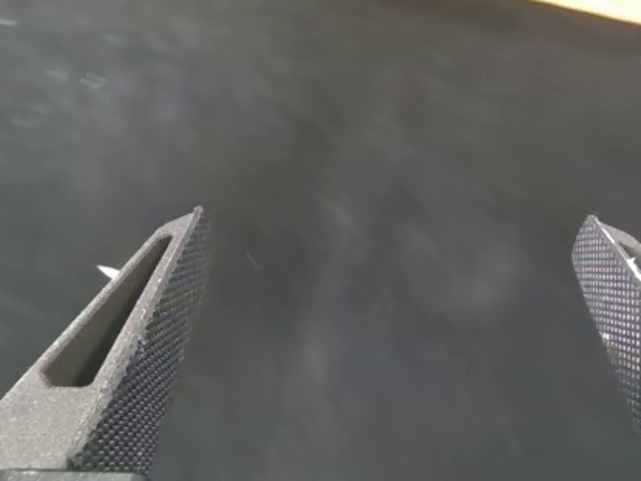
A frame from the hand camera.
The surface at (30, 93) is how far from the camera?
40.1 centimetres
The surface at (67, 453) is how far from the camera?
7.4 centimetres
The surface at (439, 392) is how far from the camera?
29.2 centimetres
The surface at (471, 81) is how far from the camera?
34.2 centimetres
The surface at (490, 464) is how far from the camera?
27.7 centimetres
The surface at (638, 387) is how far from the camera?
10.0 centimetres
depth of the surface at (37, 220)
37.1 centimetres
